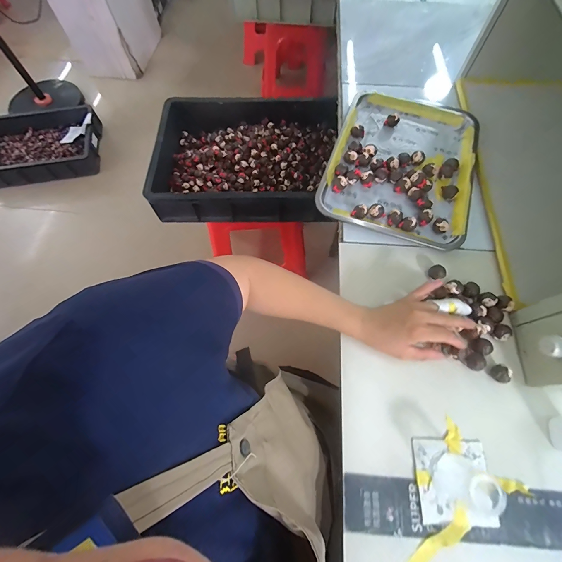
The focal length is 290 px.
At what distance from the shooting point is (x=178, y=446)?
0.187m

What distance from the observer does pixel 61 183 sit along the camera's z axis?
159.1cm

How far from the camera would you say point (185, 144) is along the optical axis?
984mm

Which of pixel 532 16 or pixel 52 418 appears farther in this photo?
pixel 532 16

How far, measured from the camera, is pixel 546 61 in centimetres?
55.4

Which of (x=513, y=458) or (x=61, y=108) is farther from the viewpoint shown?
(x=61, y=108)

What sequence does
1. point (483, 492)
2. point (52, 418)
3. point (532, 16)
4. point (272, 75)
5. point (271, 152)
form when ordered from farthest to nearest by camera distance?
point (272, 75)
point (271, 152)
point (532, 16)
point (483, 492)
point (52, 418)

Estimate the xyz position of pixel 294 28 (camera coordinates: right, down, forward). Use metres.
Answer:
(0.065, -1.215, 1.390)

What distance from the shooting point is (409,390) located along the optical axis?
0.416 metres

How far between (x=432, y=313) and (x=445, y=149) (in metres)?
0.396

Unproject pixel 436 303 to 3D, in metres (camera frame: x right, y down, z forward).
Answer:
(0.218, 0.032, 0.406)

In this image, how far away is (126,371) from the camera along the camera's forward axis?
17.5 cm

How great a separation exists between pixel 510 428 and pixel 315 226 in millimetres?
1061

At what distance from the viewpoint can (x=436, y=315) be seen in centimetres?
39.0

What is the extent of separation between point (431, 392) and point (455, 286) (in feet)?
0.545

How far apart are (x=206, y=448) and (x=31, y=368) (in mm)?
120

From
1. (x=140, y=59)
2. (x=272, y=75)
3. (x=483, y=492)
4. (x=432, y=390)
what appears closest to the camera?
(x=483, y=492)

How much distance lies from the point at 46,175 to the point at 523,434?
6.875 ft

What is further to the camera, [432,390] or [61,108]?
[61,108]

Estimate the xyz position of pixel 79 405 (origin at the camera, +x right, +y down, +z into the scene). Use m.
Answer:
(-0.107, 0.066, 0.153)

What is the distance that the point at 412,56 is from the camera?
731 millimetres

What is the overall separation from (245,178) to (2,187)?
5.109ft

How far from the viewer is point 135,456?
16.4 centimetres
